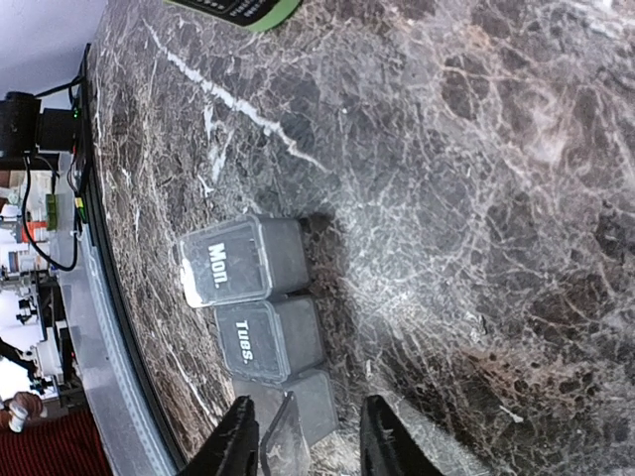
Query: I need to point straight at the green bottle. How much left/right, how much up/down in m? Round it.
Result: Left 0.02 m; up 0.12 m.
